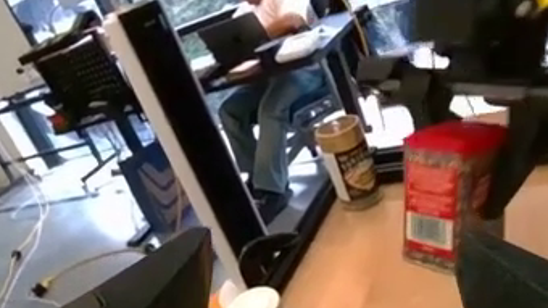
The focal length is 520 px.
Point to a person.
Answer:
(268, 13)

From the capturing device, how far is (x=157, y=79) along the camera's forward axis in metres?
1.343

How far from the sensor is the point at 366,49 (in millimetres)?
2389

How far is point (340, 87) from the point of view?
93.51 inches

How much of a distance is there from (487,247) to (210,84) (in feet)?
7.071

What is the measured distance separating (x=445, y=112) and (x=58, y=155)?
4.586 m

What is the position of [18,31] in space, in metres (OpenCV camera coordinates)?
(-1.547, -0.740, 3.150)

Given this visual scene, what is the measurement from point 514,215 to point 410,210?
0.280 meters

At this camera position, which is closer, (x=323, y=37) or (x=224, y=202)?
(x=224, y=202)

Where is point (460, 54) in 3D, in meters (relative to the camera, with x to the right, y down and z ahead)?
(0.117, -0.063, 0.329)

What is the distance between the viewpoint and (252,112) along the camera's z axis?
2.821 metres

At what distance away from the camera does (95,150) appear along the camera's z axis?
435.2 centimetres

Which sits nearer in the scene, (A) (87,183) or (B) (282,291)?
(B) (282,291)

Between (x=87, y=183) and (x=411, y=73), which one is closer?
(x=411, y=73)

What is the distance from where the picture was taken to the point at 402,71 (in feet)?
1.180

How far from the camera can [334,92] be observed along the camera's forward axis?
2.629 m

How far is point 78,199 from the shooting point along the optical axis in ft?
13.321

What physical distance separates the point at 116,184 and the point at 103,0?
1.446m

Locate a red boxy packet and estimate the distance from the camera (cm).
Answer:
(450,192), 29.8 cm
